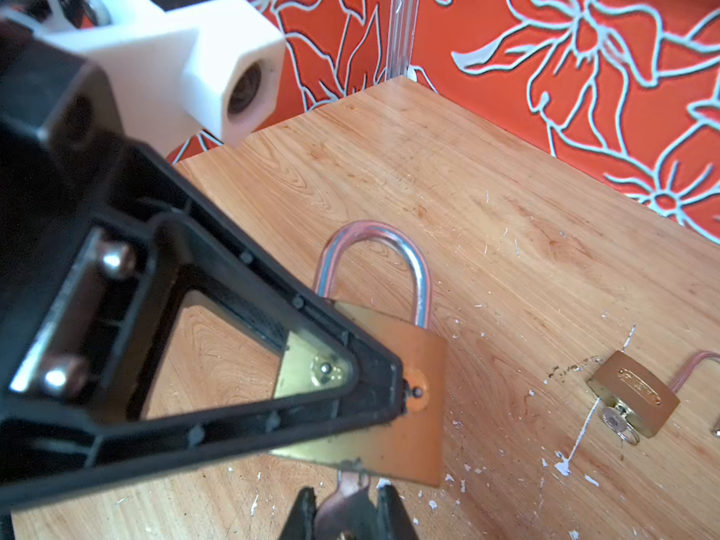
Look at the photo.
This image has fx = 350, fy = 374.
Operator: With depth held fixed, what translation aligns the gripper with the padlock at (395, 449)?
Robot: Right: 1.4 centimeters; up: 1.6 centimeters.
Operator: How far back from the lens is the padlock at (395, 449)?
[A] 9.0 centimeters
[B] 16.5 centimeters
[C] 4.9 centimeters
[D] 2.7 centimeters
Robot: [A] 9.0 centimeters
